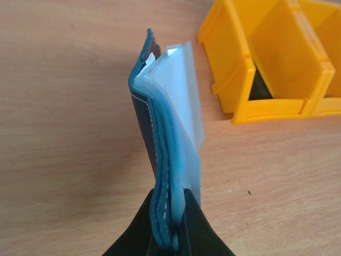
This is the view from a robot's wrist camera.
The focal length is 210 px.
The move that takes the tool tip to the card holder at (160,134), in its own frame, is 0 centimeters left, 3 centimeters up and 0 centimeters forward.
